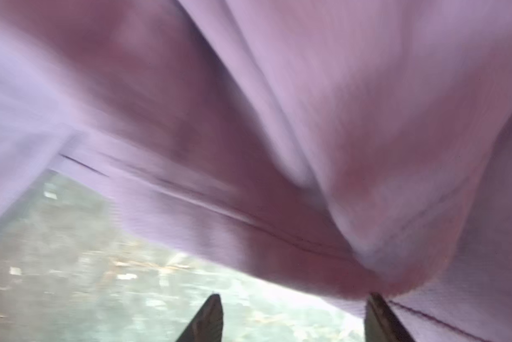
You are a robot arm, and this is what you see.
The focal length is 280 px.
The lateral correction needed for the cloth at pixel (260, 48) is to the left.
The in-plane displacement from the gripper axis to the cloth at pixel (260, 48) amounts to 1.2 cm left and 7.4 cm up.
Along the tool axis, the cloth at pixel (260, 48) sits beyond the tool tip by 4.8 cm.
